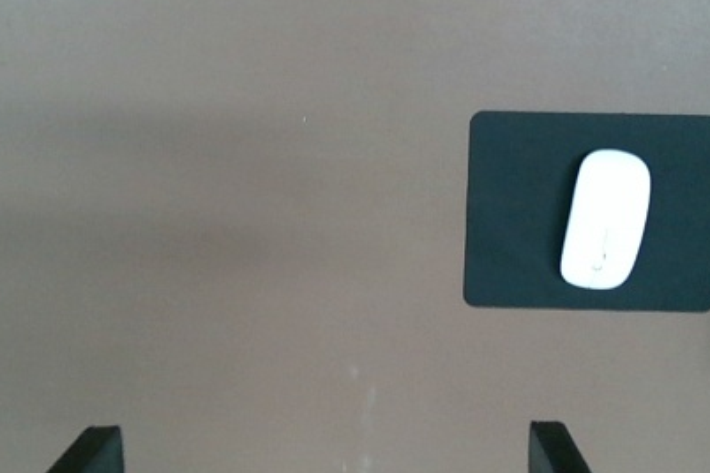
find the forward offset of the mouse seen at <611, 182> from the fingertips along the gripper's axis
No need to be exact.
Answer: 37cm.
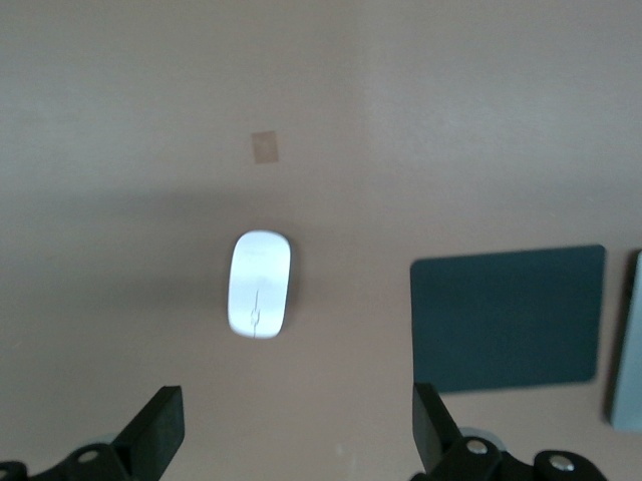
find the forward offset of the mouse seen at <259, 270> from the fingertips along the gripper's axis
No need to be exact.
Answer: 23cm.
